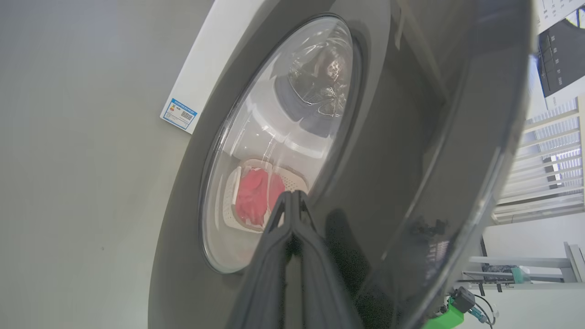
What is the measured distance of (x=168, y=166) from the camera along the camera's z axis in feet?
2.197

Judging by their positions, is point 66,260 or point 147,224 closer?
point 66,260

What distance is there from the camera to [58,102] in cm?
54.6

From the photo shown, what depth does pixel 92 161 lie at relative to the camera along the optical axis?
561 millimetres

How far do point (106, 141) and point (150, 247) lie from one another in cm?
32.3

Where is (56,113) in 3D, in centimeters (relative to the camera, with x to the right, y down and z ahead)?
(-62.2, -16.3, 53.5)

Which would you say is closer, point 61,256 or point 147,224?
point 61,256

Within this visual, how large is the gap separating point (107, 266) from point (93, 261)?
0.033 m

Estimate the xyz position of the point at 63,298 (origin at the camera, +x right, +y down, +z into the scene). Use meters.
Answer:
(-0.490, 0.257, 0.431)

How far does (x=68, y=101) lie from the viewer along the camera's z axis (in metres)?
0.564

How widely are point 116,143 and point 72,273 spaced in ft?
1.132

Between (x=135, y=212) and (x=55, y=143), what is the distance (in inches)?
9.97

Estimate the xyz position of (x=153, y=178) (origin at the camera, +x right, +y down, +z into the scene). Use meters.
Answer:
(-0.431, 0.007, 0.658)

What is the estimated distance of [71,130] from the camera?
1.801 ft

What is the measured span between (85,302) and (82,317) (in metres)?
0.030

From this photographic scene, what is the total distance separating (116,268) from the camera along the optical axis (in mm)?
516

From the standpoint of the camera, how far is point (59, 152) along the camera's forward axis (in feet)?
1.692

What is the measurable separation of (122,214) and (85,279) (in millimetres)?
165

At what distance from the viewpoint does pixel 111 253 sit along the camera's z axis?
521 mm

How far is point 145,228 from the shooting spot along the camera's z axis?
0.594 m
